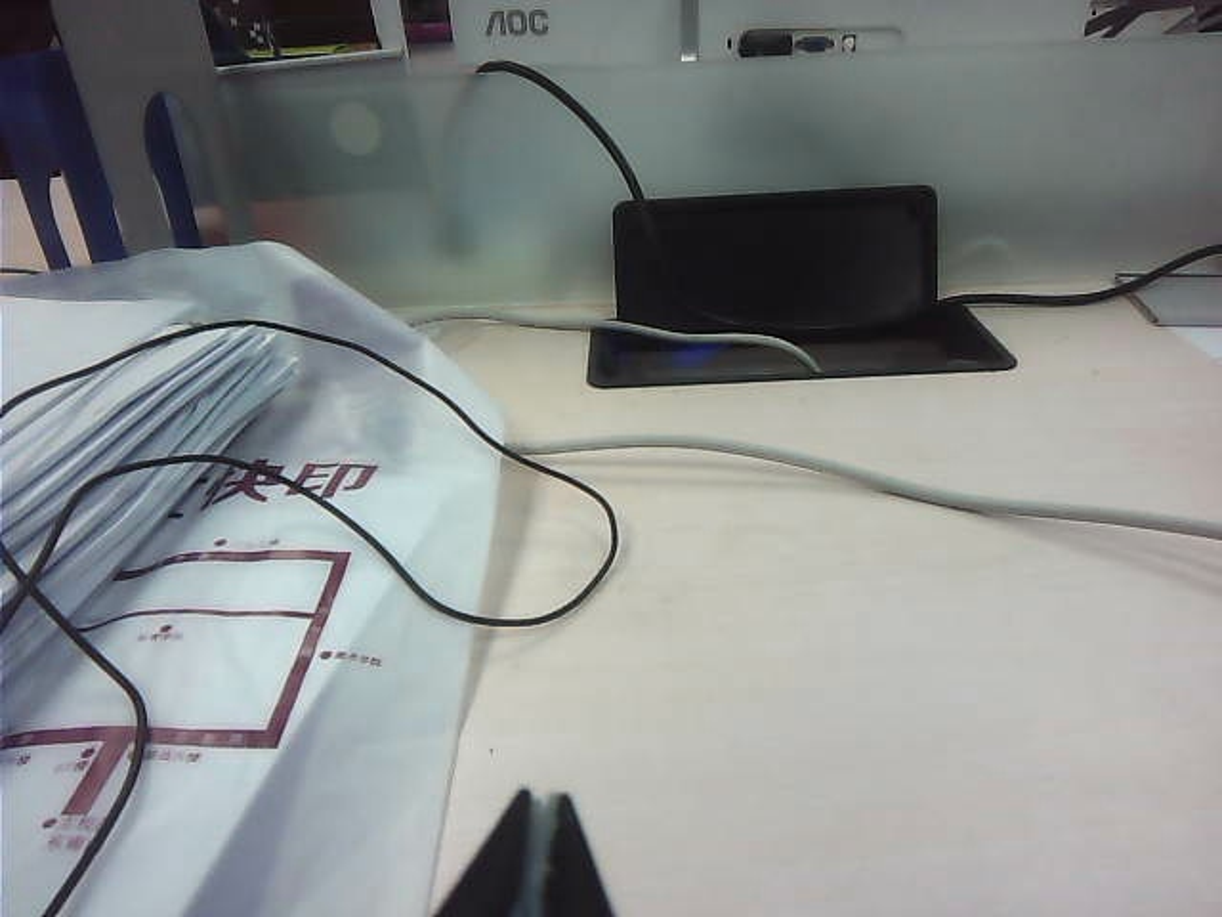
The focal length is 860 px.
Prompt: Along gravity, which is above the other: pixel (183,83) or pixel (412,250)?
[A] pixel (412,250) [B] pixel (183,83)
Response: B

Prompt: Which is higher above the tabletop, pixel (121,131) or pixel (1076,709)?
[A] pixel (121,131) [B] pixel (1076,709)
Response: A

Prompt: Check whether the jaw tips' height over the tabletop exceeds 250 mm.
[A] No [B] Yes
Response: A

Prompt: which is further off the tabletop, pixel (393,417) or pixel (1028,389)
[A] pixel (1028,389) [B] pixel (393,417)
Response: B

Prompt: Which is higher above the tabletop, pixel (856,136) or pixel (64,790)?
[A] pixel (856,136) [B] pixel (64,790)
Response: A

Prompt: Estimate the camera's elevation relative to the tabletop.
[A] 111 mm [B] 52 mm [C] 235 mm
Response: C

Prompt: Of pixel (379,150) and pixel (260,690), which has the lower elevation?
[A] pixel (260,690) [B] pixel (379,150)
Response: A

